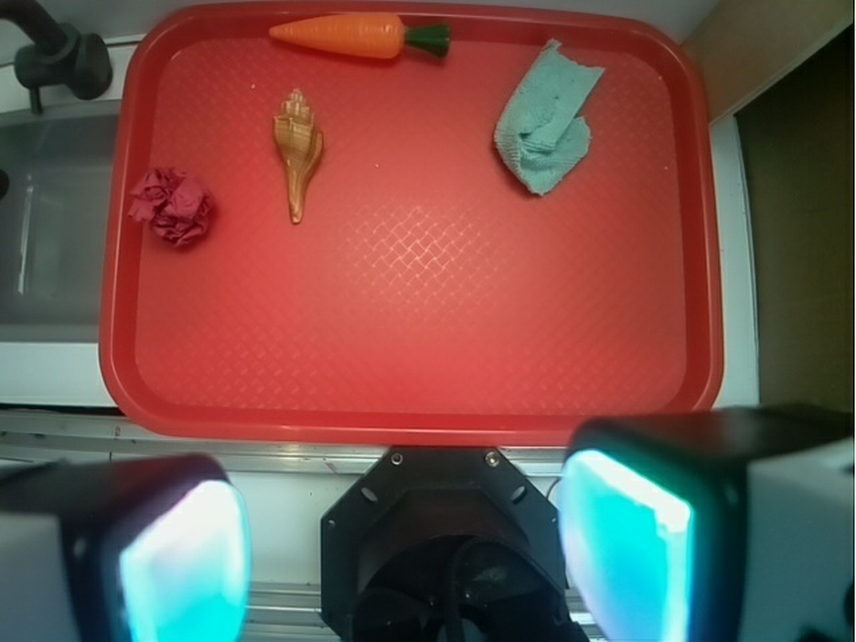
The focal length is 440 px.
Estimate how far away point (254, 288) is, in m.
0.291
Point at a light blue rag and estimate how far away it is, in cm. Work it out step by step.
Location: (543, 118)
Edge pixels: (511, 96), (589, 144)
Size in pixels = sqrt((589 - 511)^2 + (144 - 96)^2) = 92 px
Actual size: about 6.2 cm
Depth = focal length * actual size / size in pixels = 440 * 6.2 / 92 = 29.7 cm
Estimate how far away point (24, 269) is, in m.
0.293
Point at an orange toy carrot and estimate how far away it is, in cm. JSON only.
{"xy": [349, 35], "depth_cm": 28.8}
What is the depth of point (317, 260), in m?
0.293
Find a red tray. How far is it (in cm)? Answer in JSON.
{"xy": [442, 375], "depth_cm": 29.0}
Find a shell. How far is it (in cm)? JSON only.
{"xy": [298, 143], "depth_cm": 27.4}
